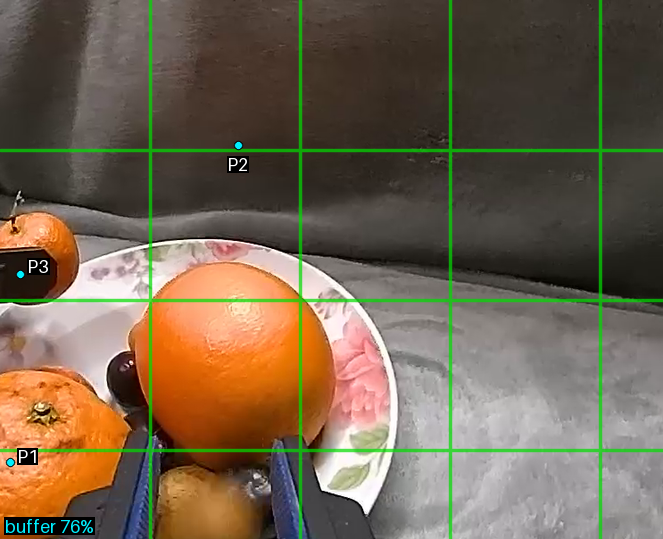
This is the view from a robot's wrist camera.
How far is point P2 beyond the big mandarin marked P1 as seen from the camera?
152 mm
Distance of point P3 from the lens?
162 mm
